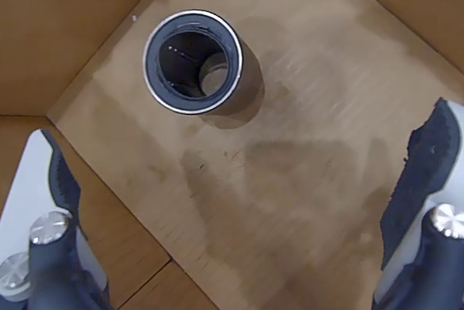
The width across the upright black cylinder at column 194, row 73 works out to 5 cm.
The depth of the upright black cylinder at column 194, row 73 is 23 cm.
